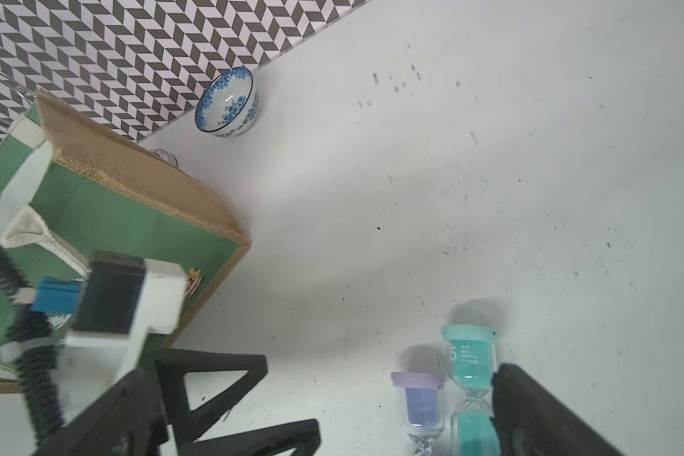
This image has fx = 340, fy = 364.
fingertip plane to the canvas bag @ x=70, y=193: 20.9 centimeters
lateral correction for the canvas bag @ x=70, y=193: left
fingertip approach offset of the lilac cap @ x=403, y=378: 13.2 centimeters
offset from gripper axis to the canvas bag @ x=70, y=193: left 21.3 centimeters, down 4.6 centimeters
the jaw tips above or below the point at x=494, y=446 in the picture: above
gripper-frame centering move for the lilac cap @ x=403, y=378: right 8.5 centimeters, down 17.3 centimeters
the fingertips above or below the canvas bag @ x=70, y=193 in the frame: below
